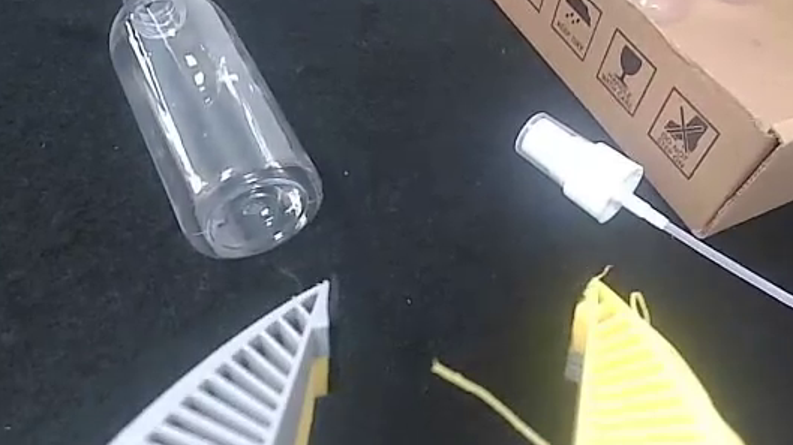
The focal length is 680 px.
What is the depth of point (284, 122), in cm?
21.2
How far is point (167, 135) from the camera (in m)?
0.208
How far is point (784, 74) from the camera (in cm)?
29.7
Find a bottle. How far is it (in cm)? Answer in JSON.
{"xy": [239, 176], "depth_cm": 19.2}
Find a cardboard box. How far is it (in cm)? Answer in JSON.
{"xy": [765, 101], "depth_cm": 28.5}
